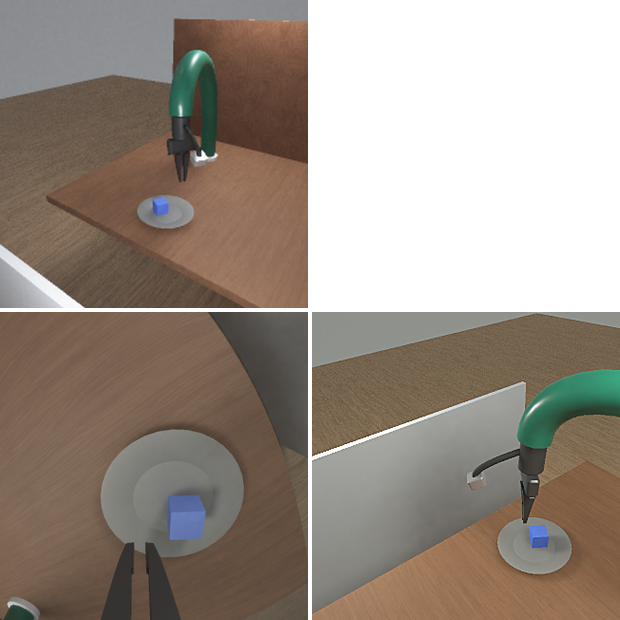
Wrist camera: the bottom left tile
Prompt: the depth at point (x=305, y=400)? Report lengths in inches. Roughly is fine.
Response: 23 in from the camera.

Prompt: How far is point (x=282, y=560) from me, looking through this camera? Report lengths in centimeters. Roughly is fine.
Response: Close to 34 cm.

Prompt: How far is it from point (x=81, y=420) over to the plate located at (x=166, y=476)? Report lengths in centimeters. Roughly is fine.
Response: That's roughly 13 cm.

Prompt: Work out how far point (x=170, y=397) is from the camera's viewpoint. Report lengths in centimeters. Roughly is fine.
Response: 24 cm from the camera.

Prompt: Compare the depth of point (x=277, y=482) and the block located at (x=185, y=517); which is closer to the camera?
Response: The block located at (x=185, y=517) sits closer.

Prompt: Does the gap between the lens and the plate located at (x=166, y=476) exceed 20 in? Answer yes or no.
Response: no

